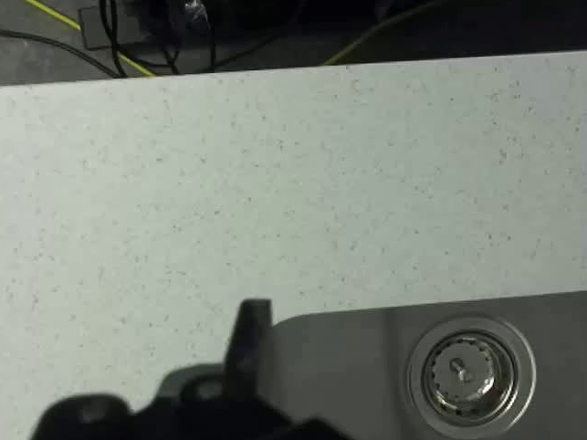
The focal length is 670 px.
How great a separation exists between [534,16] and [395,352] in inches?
41.07

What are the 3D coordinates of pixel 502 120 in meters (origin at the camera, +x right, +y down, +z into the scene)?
(0.135, -0.064, 0.427)

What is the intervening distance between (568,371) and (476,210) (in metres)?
0.250

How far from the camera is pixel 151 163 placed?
1.388ft

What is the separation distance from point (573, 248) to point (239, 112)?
0.235 metres

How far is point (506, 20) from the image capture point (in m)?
1.381

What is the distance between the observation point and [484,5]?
4.519 ft

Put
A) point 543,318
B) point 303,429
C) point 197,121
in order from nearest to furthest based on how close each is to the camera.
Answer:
point 303,429, point 197,121, point 543,318

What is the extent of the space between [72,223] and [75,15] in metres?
1.034

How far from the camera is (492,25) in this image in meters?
1.382

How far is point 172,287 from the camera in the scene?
42.8cm

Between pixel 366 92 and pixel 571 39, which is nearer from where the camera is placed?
pixel 366 92

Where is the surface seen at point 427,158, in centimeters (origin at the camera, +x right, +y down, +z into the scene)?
(8.6, -3.9, 42.7)

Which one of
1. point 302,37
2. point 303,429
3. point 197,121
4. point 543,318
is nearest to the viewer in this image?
point 303,429

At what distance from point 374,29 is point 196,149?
102.8 centimetres

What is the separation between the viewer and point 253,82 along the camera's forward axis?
0.422 metres

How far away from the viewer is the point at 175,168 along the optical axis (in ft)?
1.390

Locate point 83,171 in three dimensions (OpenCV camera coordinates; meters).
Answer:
(-0.130, -0.030, 0.422)

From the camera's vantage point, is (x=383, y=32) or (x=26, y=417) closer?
(x=26, y=417)

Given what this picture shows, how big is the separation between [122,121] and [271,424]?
0.347m

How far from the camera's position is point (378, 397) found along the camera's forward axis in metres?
0.589

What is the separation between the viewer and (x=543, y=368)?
59.0cm

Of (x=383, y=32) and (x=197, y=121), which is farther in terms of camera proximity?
(x=383, y=32)
